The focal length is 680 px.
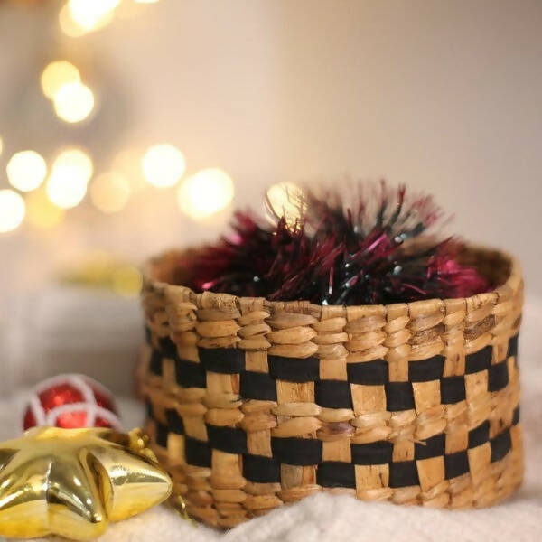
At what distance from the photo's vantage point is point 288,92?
110 centimetres

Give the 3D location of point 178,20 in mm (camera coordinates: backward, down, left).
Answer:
(-1067, -394, 145)

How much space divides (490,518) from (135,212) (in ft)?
2.51

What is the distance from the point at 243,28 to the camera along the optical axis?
3.59 feet

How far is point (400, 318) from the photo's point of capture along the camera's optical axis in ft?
1.53

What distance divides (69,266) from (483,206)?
2.07 feet

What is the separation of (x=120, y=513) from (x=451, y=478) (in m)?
0.24

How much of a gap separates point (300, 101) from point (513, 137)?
338mm

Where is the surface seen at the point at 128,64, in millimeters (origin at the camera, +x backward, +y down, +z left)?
(-1053, -320, 220)

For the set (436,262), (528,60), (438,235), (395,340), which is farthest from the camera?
(528,60)

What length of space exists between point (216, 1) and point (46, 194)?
404 millimetres

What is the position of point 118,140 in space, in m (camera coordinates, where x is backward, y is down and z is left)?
(-1.06, -0.20, 0.24)

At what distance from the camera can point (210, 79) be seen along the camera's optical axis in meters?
1.09

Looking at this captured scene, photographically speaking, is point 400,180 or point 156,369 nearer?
point 156,369

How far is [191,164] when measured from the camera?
1106 millimetres

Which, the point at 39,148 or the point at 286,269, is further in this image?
the point at 39,148

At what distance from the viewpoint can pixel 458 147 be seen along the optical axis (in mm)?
980

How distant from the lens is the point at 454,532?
1.51 ft

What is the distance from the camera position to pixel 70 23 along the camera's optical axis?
100 cm

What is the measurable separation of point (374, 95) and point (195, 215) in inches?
13.5

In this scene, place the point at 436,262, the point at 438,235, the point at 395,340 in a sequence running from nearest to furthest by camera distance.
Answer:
the point at 395,340 < the point at 436,262 < the point at 438,235

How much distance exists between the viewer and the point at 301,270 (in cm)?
52

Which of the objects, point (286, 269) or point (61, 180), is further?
point (61, 180)
